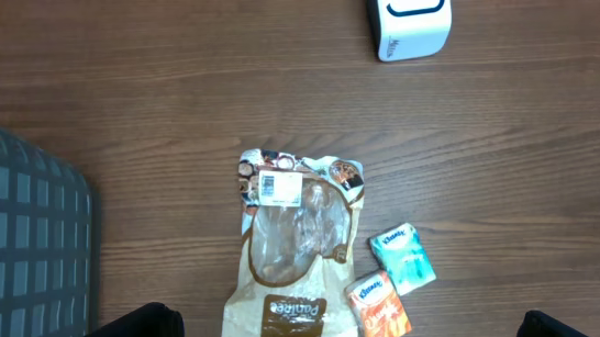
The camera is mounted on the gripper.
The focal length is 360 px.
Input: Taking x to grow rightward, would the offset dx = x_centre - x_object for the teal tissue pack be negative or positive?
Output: Negative
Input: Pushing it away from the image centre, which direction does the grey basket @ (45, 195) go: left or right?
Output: Left
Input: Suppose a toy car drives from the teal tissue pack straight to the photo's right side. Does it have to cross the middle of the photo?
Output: No
